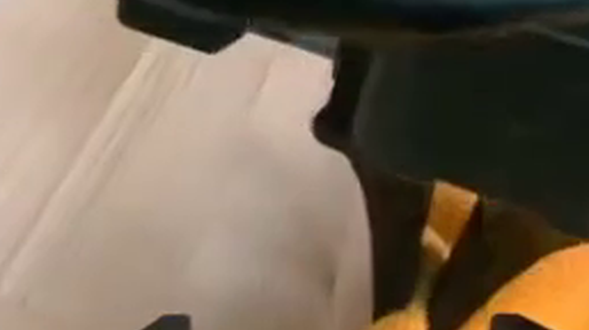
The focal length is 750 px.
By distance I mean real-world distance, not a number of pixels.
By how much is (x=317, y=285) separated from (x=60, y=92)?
0.106m

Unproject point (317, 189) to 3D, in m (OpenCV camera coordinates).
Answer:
(0.008, 0.009, 0.264)

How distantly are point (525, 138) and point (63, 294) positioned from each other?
0.464ft

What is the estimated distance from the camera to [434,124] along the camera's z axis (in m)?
0.110

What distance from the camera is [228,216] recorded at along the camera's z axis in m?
0.241

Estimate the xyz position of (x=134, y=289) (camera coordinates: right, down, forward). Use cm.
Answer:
(-4.6, 3.6, 21.1)

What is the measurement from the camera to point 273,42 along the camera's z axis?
1.008 ft

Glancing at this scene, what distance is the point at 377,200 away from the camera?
0.185 m

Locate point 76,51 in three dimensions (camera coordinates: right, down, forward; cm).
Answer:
(-7.7, -3.9, 26.3)

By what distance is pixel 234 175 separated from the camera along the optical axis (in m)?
0.254

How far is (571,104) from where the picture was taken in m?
0.102

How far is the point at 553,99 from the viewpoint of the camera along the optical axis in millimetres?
102

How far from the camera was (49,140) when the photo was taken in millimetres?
234

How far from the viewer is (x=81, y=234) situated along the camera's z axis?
0.216 metres

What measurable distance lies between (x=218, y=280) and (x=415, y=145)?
4.90 inches

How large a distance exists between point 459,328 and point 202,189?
0.097m
